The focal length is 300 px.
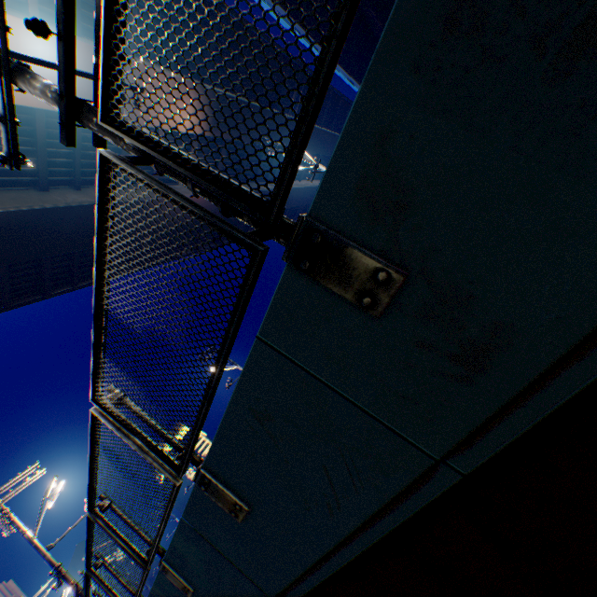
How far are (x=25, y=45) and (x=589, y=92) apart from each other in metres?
12.9

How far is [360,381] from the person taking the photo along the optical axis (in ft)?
5.51

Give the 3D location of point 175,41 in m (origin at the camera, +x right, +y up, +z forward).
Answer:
(-5.36, 11.23, 13.05)

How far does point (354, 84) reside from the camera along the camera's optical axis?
35.7 m

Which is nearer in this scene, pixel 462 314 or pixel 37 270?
pixel 462 314

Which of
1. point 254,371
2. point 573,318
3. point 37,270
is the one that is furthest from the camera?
point 37,270

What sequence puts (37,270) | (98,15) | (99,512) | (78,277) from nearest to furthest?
(98,15), (99,512), (37,270), (78,277)

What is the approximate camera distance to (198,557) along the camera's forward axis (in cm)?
350

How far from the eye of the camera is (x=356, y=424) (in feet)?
5.90

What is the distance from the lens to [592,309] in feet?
3.68

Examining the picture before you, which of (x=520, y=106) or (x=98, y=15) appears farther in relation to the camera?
(x=98, y=15)

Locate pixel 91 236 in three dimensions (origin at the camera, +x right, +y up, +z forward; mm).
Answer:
(-9123, 2739, 13180)

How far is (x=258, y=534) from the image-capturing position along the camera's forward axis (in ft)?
8.96

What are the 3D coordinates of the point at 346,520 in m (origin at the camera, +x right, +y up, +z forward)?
(0.34, -1.60, 2.14)

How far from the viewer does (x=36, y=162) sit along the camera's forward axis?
11375 millimetres

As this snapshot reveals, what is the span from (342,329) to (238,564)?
3139mm

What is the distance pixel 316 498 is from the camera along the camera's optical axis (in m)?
2.20

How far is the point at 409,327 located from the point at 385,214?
555mm

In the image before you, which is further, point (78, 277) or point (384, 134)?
point (78, 277)

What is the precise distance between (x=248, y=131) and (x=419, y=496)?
223 centimetres

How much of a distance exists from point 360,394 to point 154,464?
7.40 ft

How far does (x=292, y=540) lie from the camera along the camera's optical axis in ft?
8.29

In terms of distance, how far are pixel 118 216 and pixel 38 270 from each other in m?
4.34
